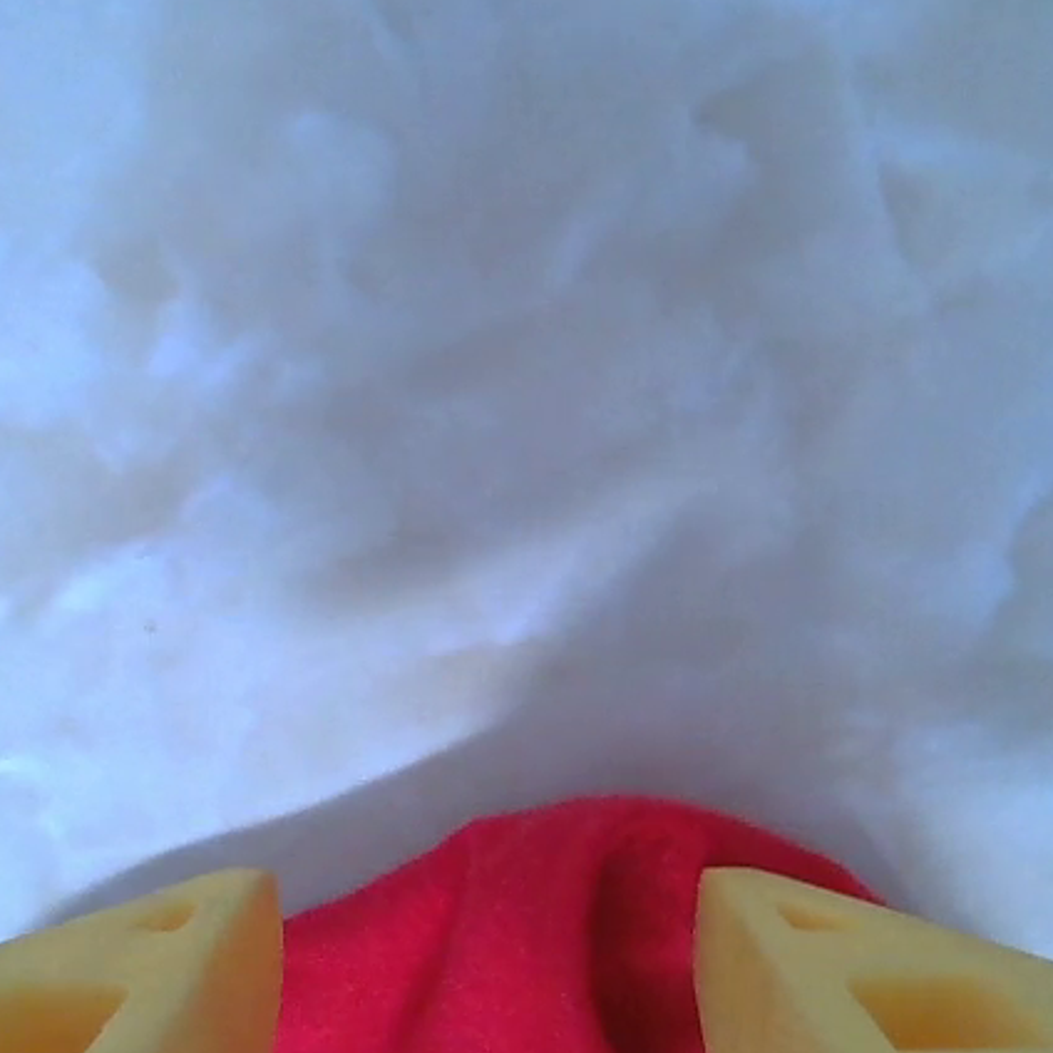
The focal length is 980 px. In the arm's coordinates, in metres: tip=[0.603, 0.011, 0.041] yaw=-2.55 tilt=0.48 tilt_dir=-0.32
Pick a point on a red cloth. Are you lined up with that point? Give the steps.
Red cloth: pixel (500, 984)
Spot straight below the gripper: (537, 845)
Gap right in the image ≈ -0.003 m
Gap up in the image ≈ -0.016 m
Image right, in the arm's axes = (cos(yaw), sin(yaw)) = (cos(-2.55), sin(-2.55)) = (-0.830, -0.558)
Image up, in the arm's axes = (-sin(yaw), cos(yaw)) = (0.558, -0.830)
Move = gap right × image right + gap up × image up = -0.003 × (-0.830, -0.558) + (-0.016) × (0.558, -0.830) = (-0.006, 0.015) m
New position = tip + move = (0.603, 0.011) + (-0.006, 0.015) = (0.597, 0.026) m
Length of the move = √((-0.006)² + 0.015²) = 0.016 m
Lined up (within 0.02 m)? 0.016 < 0.02, so yes
